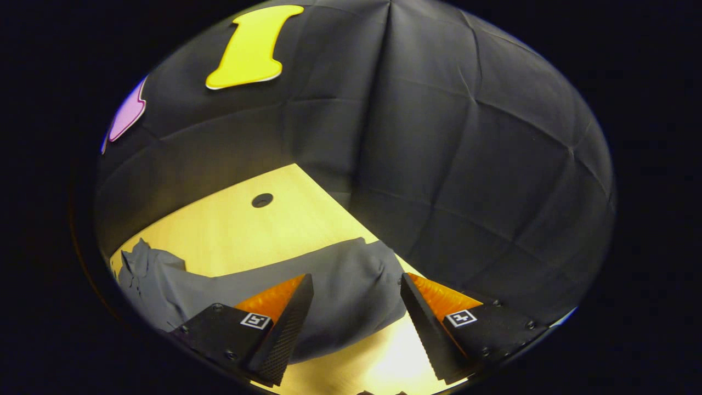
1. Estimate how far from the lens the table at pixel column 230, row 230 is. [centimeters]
30.5 cm.
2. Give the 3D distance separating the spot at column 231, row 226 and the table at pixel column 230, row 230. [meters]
0.014 m.
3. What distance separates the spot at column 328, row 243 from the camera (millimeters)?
305 mm.
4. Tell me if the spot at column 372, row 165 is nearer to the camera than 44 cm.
No.
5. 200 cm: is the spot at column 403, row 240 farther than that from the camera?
No.
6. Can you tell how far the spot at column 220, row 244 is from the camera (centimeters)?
27.1 cm.
